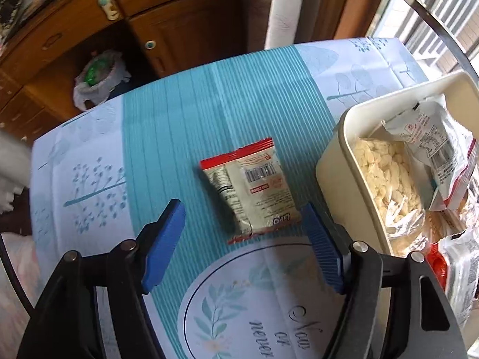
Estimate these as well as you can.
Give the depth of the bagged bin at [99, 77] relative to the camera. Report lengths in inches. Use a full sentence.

From the lens, the bagged bin at [99, 77] is about 32.6 inches away.

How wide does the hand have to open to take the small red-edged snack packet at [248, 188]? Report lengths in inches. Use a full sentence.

The breadth of the small red-edged snack packet at [248, 188] is about 2.7 inches.

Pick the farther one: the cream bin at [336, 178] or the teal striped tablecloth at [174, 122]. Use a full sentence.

In this photo, of the cream bin at [336, 178] and the teal striped tablecloth at [174, 122], the more distant one is the teal striped tablecloth.

